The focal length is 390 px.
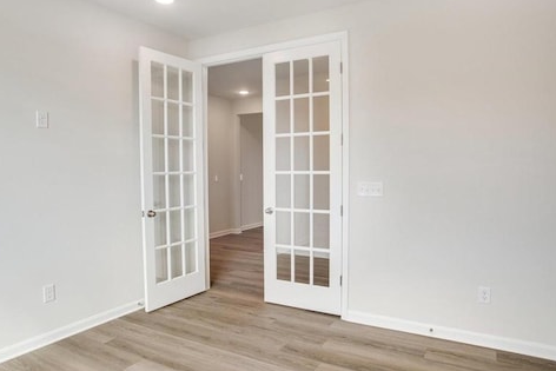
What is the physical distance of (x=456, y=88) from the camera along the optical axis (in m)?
2.92

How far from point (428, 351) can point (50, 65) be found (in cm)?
341

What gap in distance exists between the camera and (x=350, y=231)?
332 cm

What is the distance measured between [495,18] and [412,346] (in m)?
2.37

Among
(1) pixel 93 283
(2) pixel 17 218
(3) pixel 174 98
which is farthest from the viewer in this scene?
(3) pixel 174 98

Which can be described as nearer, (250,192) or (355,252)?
(355,252)

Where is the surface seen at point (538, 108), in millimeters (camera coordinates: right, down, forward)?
(1715, -503, 2685)

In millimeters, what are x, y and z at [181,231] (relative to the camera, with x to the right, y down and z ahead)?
(-959, 458, 3833)

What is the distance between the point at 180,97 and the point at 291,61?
3.73 feet

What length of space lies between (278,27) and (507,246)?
2.58 metres

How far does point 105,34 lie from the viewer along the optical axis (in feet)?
10.6

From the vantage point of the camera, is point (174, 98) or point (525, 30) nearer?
point (525, 30)

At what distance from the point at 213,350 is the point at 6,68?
7.85ft

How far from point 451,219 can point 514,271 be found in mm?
516

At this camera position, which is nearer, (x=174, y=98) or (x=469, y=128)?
(x=469, y=128)

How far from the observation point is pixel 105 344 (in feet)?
9.24

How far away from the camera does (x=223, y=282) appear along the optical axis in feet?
14.6

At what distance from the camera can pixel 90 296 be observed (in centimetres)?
313

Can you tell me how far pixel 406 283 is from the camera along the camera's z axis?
3.12m

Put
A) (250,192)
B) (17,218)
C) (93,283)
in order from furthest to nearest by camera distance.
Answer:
(250,192) > (93,283) > (17,218)

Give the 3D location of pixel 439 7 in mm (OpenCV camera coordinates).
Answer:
(1182, -1303, 2958)

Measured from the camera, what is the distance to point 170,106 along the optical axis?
372 centimetres

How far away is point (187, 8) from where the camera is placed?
10.8 feet
